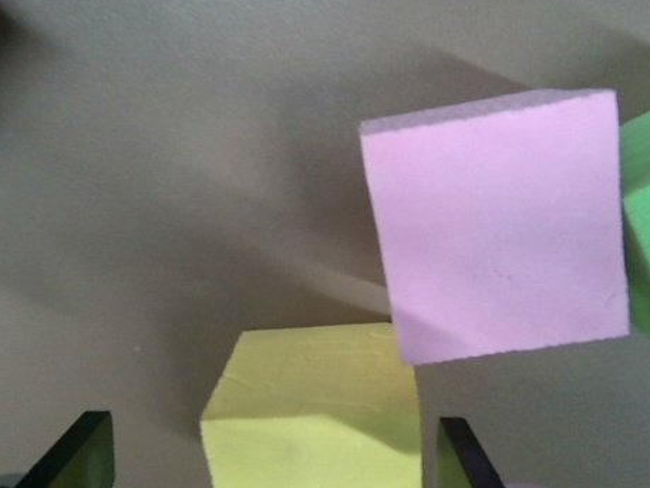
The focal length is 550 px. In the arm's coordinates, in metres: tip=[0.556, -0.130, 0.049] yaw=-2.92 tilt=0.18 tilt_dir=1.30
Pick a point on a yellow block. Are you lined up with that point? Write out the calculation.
Yellow block: pixel (310, 421)
Going straight down, the gripper lands at: (275, 444)
Offset right in the image: about 0.012 m
Offset up in the image: about 0.011 m
Image right, in the arm's axes = (cos(yaw), sin(yaw)) = (cos(-2.92), sin(-2.92)) = (-0.976, -0.220)
Image up, in the arm's axes = (-sin(yaw), cos(yaw)) = (0.220, -0.976)
Move = offset right * image right + offset up * image up = 0.012 * (-0.976, -0.220) + 0.011 * (0.220, -0.976) = (-0.009, -0.013) m
New position = tip + move = (0.556, -0.130) + (-0.009, -0.013) = (0.547, -0.143) m
Distance to move = sqrt((-0.009)^2 + (-0.013)^2) = 0.016 m
Lined up (within 0.02 m)? 0.016 < 0.02, so yes
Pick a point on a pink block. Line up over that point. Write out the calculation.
Pink block: pixel (497, 202)
Going straight down, the gripper lands at: (275, 444)
Offset right in the image: about 0.059 m
Offset up in the image: about 0.074 m
Image right, in the arm's axes = (cos(yaw), sin(yaw)) = (cos(-2.92), sin(-2.92)) = (-0.976, -0.220)
Image up, in the arm's axes = (-sin(yaw), cos(yaw)) = (0.220, -0.976)
Move = offset right * image right + offset up * image up = 0.059 * (-0.976, -0.220) + 0.074 * (0.220, -0.976) = (-0.041, -0.085) m
New position = tip + move = (0.556, -0.130) + (-0.041, -0.085) = (0.515, -0.215) m
Distance to move = sqrt((-0.041)^2 + (-0.085)^2) = 0.094 m
Lined up already (within 0.02 m)? 0.094 >= 0.02, so no
